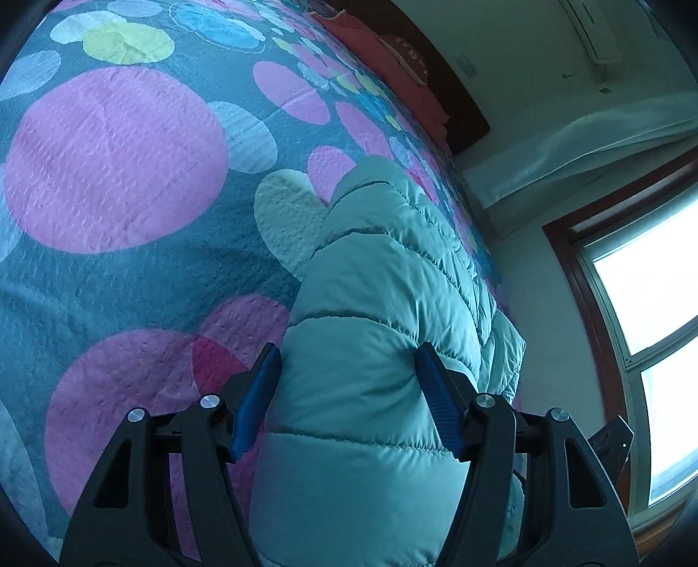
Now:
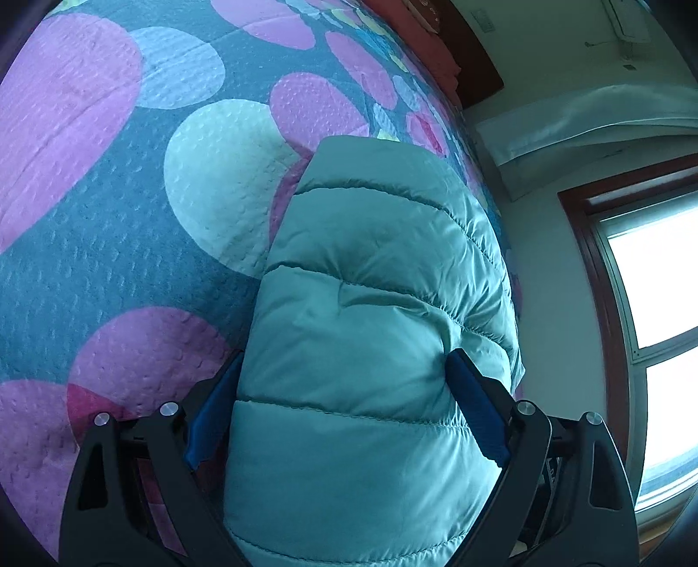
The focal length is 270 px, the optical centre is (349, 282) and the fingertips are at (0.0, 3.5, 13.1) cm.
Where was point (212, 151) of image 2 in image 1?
[279, 206]
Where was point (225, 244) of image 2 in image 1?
[294, 265]
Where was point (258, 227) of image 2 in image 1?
[310, 257]
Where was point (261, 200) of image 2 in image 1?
[310, 241]
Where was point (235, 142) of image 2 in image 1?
[291, 201]
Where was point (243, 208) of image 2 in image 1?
[301, 245]
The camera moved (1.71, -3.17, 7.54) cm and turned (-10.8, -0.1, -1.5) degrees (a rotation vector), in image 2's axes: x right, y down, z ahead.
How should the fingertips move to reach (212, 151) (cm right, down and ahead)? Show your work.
In image 1: (279, 206)
Lens distortion: too large to triangulate
Depth by eye ≈ 11.3 cm
Right of the camera ≈ -7.0 cm
Down from the camera ≈ -6.7 cm
Offset = (right, down, depth) − fingertips = (-7.0, -6.7, 11.3) − (0.0, 3.5, 13.1) = (-7.0, -10.2, -1.8) cm
Between the fingers? no
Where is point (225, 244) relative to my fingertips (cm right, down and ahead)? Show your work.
In image 1: (294, 265)
Lens distortion: too large to triangulate
Depth by eye ≈ 11.1 cm
Right of the camera ≈ -5.5 cm
Down from the camera ≈ -1.7 cm
Offset = (right, down, depth) − fingertips = (-5.5, -1.7, 11.1) − (0.0, 3.5, 13.1) = (-5.5, -5.2, -2.0) cm
Between the fingers? no
